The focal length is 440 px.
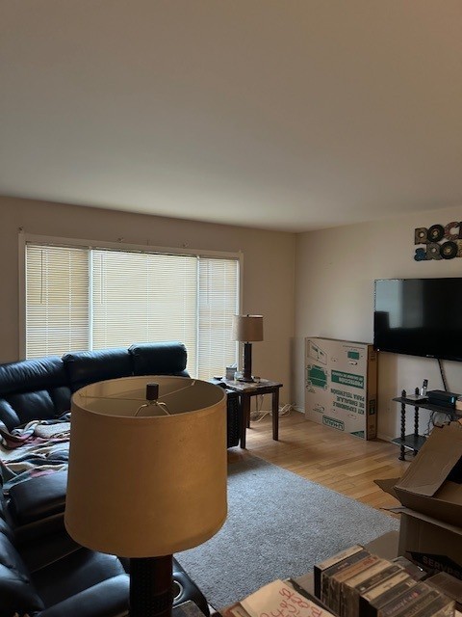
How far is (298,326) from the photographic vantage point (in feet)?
20.0

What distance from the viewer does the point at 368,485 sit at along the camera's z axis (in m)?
3.69

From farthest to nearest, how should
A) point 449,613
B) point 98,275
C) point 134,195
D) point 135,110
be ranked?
point 98,275 → point 134,195 → point 135,110 → point 449,613

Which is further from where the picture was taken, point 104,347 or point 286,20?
point 104,347

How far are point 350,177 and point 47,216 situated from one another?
284cm

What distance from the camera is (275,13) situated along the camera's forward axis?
135 centimetres

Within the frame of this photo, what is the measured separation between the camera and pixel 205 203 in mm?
4148

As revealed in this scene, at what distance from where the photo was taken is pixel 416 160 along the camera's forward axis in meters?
2.79

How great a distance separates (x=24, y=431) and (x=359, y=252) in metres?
3.96

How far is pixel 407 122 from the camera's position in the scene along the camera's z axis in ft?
7.20

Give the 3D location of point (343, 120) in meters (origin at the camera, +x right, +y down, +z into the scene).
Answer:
(0.56, -0.93, 2.16)

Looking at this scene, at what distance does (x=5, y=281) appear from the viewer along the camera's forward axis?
13.1 ft

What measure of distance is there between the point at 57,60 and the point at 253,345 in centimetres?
446

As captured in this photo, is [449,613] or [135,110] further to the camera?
[135,110]

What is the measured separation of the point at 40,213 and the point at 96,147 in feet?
6.19

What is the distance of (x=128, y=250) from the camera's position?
468 centimetres

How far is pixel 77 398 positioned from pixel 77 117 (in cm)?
175

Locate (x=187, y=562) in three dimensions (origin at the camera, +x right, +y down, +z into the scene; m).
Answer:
(-0.26, 1.53, 2.63)

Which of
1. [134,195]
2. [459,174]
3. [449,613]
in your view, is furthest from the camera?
[134,195]

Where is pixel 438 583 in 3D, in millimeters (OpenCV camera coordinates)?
(548, 726, 1152)

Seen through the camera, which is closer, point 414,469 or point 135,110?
point 414,469

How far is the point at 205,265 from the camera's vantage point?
5316 mm

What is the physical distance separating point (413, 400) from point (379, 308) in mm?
1072
